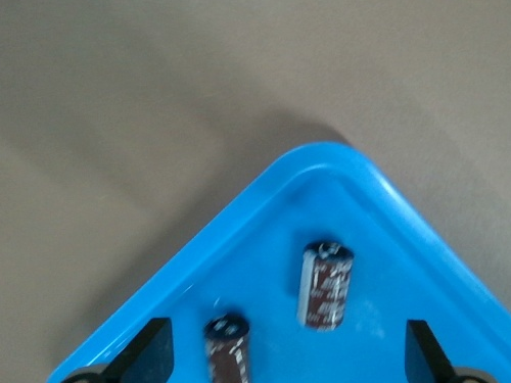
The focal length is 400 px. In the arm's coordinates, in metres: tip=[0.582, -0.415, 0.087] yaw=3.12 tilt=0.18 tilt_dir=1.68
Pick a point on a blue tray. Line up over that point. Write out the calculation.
Blue tray: pixel (338, 380)
Where the gripper would land: (294, 250)
Gap right in the picture ≈ 0.028 m
Gap up in the picture ≈ -0.103 m
Picture right, in the arm's axes = (cos(yaw), sin(yaw)) = (cos(3.12), sin(3.12)) = (-1.000, 0.022)
Picture up, in the arm's axes = (-sin(yaw), cos(yaw)) = (-0.022, -1.000)
Move = gap right * picture right + gap up * picture up = 0.028 * (-1.000, 0.022) + (-0.103) * (-0.022, -1.000) = (-0.026, 0.104) m
Target = tip + move = (0.582, -0.415) + (-0.026, 0.104) = (0.556, -0.311) m
Length of the move = sqrt((-0.026)^2 + 0.104^2) = 0.107 m
Lined up to begin with (within 0.02 m)? 0.107 >= 0.02, so no
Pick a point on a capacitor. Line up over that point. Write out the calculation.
Capacitor: pixel (327, 258)
Where the gripper would land: (294, 250)
Gap right in the picture ≈ 0.020 m
Gap up in the picture ≈ 0.005 m, ignoring height (the point only appears below the landing spot because of the viewpoint)
Picture right, in the arm's axes = (cos(yaw), sin(yaw)) = (cos(3.12), sin(3.12)) = (-1.000, 0.022)
Picture up, in the arm's axes = (-sin(yaw), cos(yaw)) = (-0.022, -1.000)
Move = gap right * picture right + gap up * picture up = 0.020 * (-1.000, 0.022) + 0.005 * (-0.022, -1.000) = (-0.020, -0.005) m
Target = tip + move = (0.582, -0.415) + (-0.020, -0.005) = (0.562, -0.420) m
Length of the move = sqrt((-0.020)^2 + (-0.005)^2) = 0.021 m
Lined up to begin with (within 0.02 m)? 0.021 >= 0.02, so no
